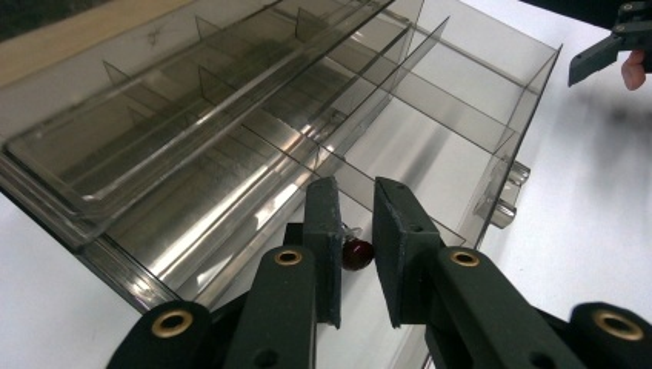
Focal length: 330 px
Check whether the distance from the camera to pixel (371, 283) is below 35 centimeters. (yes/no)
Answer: Yes.
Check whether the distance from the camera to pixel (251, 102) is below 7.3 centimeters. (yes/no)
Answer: No.
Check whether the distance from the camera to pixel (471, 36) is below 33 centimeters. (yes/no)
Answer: Yes.
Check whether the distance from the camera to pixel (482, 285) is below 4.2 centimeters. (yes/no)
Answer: No.
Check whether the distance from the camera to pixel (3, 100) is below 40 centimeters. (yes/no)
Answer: Yes.
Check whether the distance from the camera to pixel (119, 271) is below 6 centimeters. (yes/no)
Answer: No.
